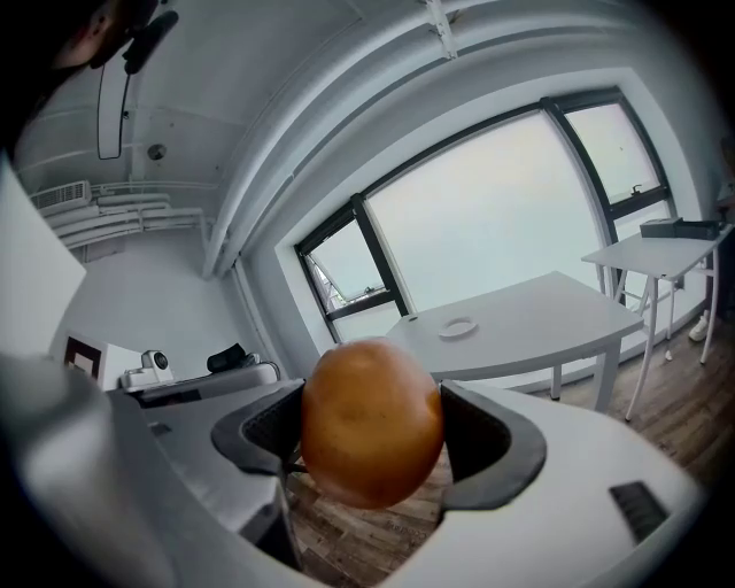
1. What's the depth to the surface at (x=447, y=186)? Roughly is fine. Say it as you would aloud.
one thousand eleven millimetres
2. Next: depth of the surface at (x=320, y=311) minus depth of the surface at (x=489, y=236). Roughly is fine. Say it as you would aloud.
eight hundred twenty millimetres
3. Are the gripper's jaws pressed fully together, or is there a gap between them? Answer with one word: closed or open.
Open
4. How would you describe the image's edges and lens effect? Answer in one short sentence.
The view has strong fisheye distortion, with dark corners.
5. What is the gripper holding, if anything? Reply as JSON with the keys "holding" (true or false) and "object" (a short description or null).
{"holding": true, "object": "round orange-brown object"}
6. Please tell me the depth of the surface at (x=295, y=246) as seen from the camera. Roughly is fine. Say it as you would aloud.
one thousand seven hundred forty-nine millimetres
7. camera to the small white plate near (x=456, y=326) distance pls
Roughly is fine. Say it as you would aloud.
five hundred ninety-seven millimetres
